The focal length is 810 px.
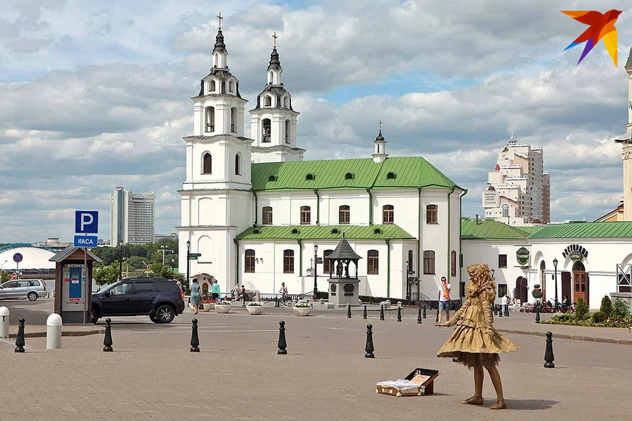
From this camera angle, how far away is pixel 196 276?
68.6m

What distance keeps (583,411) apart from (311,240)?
184 ft

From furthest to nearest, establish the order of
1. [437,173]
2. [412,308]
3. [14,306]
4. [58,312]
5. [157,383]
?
[437,173] > [412,308] > [14,306] > [58,312] > [157,383]

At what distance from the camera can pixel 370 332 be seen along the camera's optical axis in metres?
18.6

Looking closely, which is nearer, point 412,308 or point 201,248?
point 412,308

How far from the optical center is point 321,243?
6700 cm

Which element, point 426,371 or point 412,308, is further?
point 412,308

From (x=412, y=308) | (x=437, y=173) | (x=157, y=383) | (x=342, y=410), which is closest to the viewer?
(x=342, y=410)

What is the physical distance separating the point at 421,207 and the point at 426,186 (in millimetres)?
1779

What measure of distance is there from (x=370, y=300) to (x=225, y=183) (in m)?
16.7

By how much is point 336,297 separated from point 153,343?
28.9 meters

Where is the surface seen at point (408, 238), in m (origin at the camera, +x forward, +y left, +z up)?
(64.38, -7.37, -2.23)

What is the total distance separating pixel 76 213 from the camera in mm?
23266

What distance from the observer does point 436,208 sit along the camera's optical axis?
66.2m

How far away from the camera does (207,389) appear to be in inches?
515

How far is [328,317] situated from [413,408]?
90.5 feet

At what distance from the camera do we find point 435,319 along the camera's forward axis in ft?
128

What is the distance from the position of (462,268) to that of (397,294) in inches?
355

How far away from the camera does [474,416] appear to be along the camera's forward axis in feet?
35.7

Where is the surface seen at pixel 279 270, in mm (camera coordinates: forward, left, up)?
(68438, 3095, -5047)

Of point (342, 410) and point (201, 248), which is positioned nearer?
point (342, 410)

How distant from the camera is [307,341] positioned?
23.8 m

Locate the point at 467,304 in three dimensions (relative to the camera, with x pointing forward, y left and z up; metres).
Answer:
(11.64, -2.18, -1.36)
